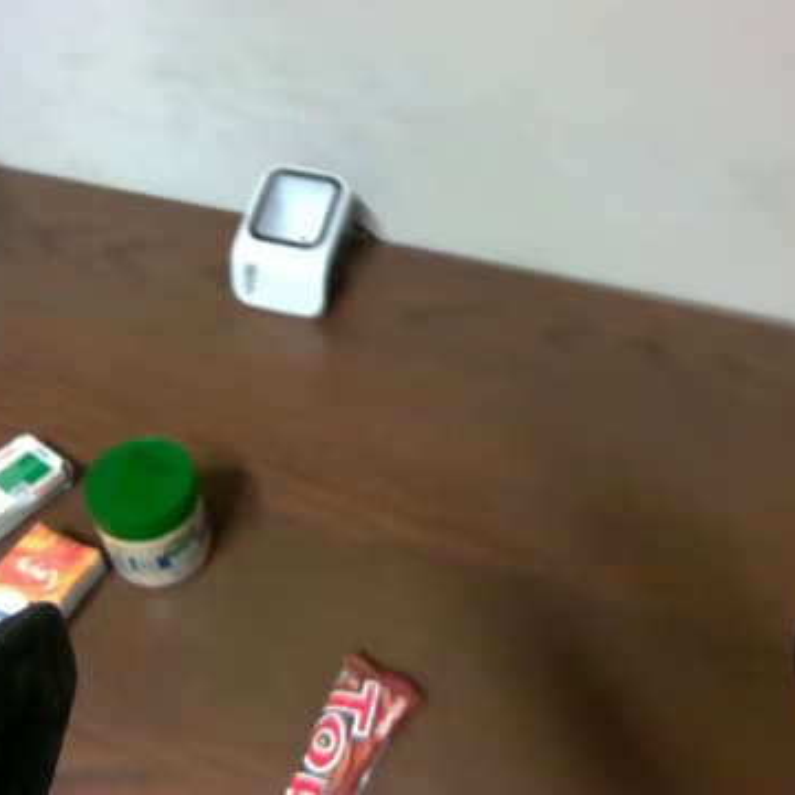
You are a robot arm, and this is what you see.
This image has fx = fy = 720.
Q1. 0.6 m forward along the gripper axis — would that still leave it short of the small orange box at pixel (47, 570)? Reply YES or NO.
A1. NO

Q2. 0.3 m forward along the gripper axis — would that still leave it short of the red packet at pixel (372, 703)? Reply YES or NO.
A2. NO

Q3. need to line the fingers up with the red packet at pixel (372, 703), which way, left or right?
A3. My answer: left.

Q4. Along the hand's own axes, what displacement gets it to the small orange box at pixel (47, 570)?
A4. It's 0.240 m to the left, 0.219 m down and 0.291 m forward in the gripper's frame.

